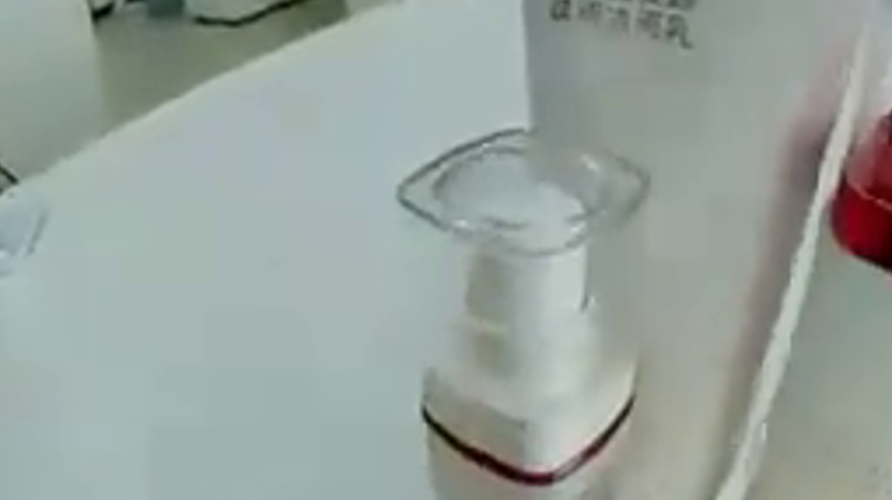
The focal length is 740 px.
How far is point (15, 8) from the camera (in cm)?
139.8
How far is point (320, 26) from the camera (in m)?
3.022
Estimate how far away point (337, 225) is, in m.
0.316
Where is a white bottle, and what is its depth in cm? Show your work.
Location: (526, 403)
Edges: (425, 389), (631, 400)
Apparent size = √((631 − 425)² + (400 − 389)²) = 206 px
True size ≈ 3.2 cm
Depth = focal length × true size ÷ apparent size = 740 × 3.2 ÷ 206 = 11.5 cm
